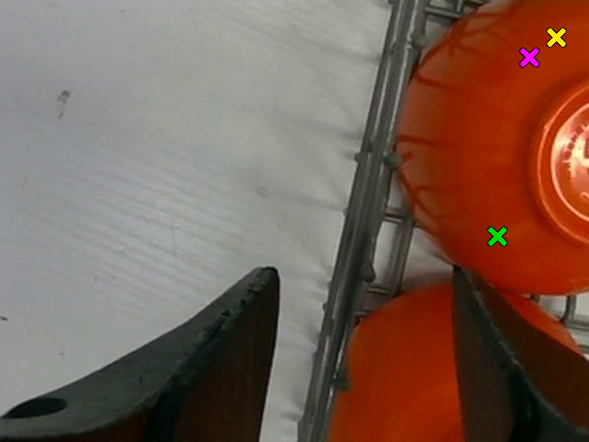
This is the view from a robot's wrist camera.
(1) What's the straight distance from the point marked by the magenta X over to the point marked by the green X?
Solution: 5.4 centimetres
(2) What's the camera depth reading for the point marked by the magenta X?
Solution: 17.9 centimetres
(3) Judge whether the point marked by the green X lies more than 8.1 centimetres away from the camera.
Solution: yes
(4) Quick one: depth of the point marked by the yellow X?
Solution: 17.9 centimetres
